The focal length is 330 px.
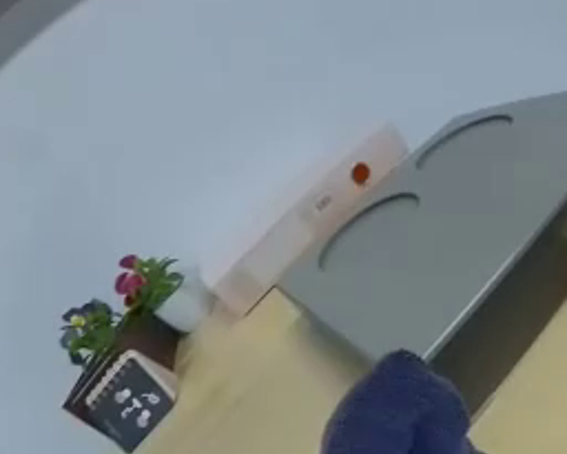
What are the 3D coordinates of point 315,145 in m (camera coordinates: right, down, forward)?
(0.060, -0.163, 0.688)

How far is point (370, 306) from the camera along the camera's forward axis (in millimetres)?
146

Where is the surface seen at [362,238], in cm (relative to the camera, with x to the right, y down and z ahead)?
(5.1, 0.6, 22.0)

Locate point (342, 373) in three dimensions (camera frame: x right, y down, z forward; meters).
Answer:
(0.035, 0.093, 0.198)

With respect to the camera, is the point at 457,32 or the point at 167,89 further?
the point at 457,32

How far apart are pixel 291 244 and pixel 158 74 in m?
0.43

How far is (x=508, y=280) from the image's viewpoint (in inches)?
4.17

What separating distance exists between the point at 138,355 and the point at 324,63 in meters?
0.62

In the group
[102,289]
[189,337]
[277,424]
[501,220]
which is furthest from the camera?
[102,289]

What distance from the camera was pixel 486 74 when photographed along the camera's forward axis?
0.80 m

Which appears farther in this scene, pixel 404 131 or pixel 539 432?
pixel 404 131

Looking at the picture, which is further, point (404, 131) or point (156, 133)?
point (404, 131)

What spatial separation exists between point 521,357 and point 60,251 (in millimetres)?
680

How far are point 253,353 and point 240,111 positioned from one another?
478 mm

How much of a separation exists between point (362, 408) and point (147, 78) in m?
0.67

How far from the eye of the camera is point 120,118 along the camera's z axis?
23.83 inches

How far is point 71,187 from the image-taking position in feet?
1.92

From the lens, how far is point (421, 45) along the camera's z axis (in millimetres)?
748

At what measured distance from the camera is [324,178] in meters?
0.43

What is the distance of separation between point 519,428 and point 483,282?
6.1cm

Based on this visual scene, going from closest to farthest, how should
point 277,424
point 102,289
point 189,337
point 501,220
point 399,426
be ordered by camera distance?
point 399,426 → point 501,220 → point 277,424 → point 189,337 → point 102,289

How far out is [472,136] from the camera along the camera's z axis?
23.9 cm

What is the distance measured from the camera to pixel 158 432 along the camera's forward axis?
13.22 inches
